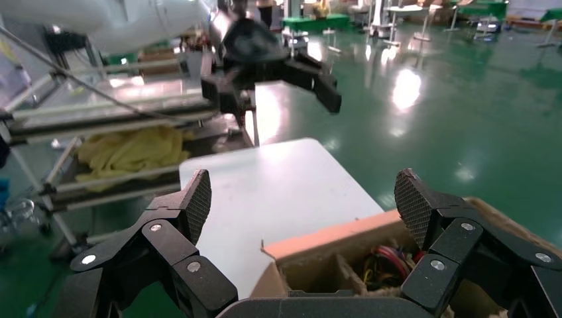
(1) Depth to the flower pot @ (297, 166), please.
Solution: Not found
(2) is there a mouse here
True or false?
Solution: False
